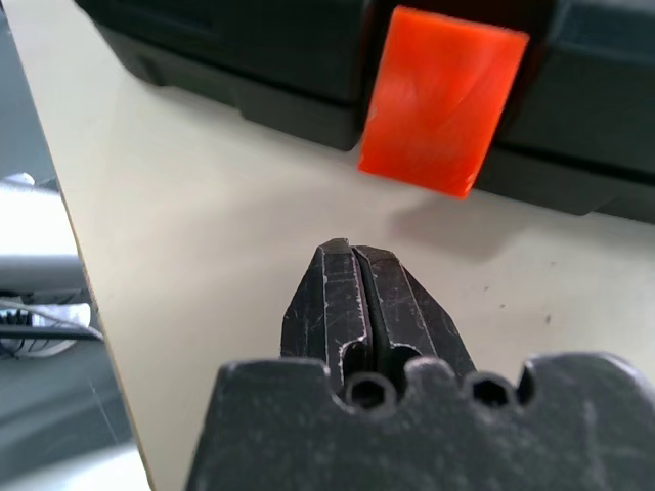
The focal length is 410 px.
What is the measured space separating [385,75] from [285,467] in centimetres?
7.8

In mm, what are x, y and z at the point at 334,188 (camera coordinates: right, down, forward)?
(3, -17, 131)

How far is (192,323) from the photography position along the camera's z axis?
112 millimetres

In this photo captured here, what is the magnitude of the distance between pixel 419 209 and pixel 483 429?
0.086 m

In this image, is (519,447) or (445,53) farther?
(445,53)

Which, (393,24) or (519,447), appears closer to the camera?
(519,447)

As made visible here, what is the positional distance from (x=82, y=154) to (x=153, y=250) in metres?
0.047

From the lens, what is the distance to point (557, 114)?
91 mm

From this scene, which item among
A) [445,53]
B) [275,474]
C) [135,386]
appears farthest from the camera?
[135,386]

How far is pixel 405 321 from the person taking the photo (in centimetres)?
6.6

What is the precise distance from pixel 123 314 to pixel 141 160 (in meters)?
0.053

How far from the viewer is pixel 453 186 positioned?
9.6cm

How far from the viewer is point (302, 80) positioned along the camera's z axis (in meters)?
0.108

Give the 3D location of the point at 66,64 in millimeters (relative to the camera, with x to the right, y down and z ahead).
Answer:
(-98, -67, 154)

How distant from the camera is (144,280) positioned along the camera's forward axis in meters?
0.122

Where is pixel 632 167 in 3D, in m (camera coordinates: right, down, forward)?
(0.074, -0.018, 0.098)

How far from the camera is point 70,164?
13.9 cm

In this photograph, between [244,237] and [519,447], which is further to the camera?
[244,237]

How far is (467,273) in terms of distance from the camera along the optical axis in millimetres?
118

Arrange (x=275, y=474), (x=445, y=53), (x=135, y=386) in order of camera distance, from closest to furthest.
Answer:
1. (x=275, y=474)
2. (x=445, y=53)
3. (x=135, y=386)

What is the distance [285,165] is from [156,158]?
45 millimetres

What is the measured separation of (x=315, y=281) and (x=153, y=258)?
0.235ft

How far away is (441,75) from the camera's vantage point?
0.085 meters
